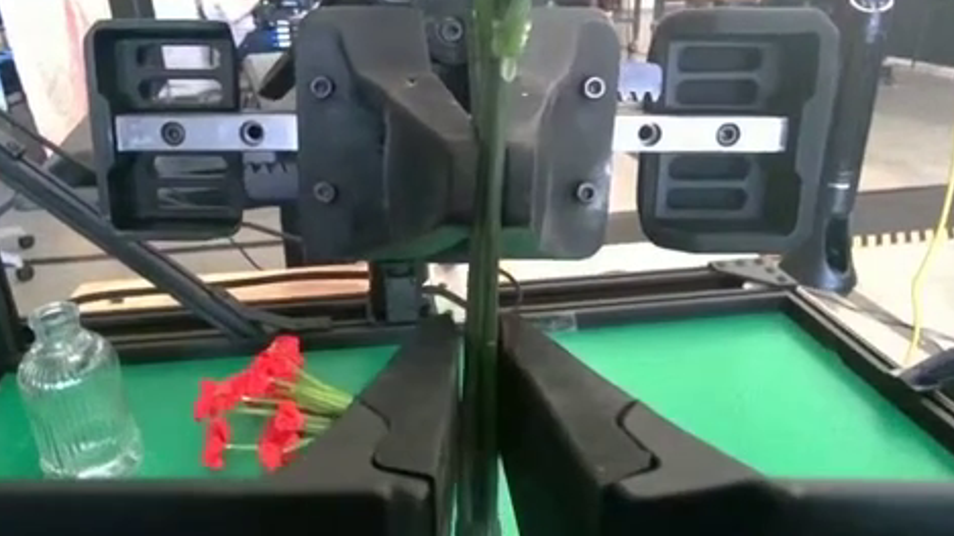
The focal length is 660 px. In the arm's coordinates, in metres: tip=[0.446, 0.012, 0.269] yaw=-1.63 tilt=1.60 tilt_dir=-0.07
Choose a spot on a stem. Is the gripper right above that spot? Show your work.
Stem: pixel (488, 109)
Spot straight below the gripper: (479, 346)
Offset right in the picture ≈ 0.004 m
Offset up in the picture ≈ 0.008 m
Picture right, in the arm's axes = (cos(yaw), sin(yaw)) = (cos(-1.63), sin(-1.63)) = (-0.059, -0.998)
Picture up, in the arm's axes = (-sin(yaw), cos(yaw)) = (0.998, -0.059)
Move = offset right * picture right + offset up * picture up = 0.004 * (-0.059, -0.998) + 0.008 * (0.998, -0.059) = (0.008, -0.004) m
Target = tip + move = (0.446, 0.012) + (0.008, -0.004) = (0.454, 0.008) m
Length of the move = sqrt(0.008^2 + (-0.004)^2) = 0.009 m
Lined up (within 0.02 m)? 0.009 < 0.02, so yes
